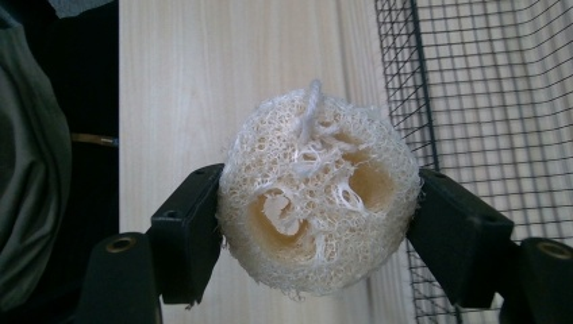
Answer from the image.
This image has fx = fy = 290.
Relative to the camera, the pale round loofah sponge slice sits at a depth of 7 cm.
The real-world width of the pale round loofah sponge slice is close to 5 cm.
